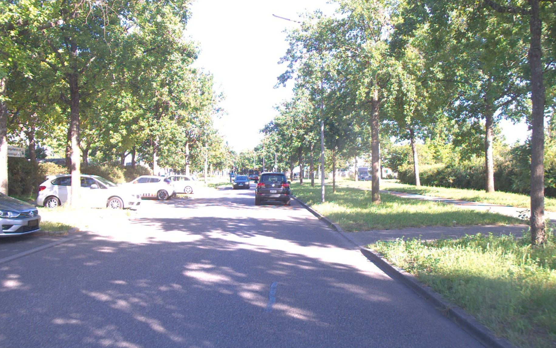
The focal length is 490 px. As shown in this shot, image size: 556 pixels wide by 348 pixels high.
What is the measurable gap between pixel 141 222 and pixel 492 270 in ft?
39.8

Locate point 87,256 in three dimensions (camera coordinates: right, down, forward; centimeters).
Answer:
(-375, 155, 967)

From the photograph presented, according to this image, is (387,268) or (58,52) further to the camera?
(58,52)

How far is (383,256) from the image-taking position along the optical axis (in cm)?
874

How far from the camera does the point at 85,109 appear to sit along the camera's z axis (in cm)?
2124

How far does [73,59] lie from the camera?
1800cm

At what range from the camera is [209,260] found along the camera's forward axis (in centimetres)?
869

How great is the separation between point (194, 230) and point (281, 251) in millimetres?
4165

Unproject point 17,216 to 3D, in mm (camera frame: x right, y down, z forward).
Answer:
(-6063, 937, 11472)

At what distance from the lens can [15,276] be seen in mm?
7903

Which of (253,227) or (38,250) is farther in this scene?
(253,227)

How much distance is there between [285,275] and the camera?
24.6ft

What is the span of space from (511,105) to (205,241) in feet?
69.0

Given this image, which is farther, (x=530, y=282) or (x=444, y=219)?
(x=444, y=219)

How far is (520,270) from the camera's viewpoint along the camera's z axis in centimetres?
647

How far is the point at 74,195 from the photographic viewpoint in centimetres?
1962

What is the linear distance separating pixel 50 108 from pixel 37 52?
7.54 m

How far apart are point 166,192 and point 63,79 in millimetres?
13581

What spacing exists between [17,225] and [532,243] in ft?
35.7

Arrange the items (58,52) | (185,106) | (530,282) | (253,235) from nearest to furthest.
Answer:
(530,282) < (253,235) < (58,52) < (185,106)

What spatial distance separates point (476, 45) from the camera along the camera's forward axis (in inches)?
343

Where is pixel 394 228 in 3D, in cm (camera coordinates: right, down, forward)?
(315, 139, 1315)

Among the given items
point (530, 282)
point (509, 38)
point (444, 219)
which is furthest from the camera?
point (444, 219)
